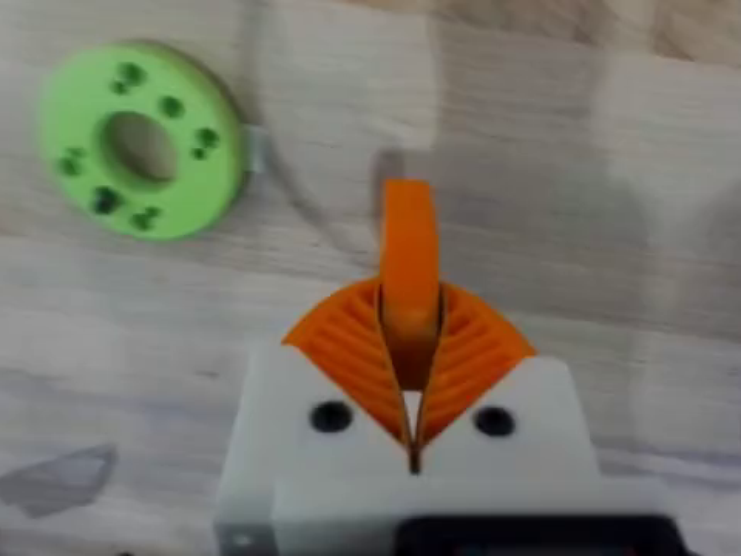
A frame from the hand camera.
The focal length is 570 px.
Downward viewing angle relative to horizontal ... 61°
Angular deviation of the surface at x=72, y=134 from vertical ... 87°
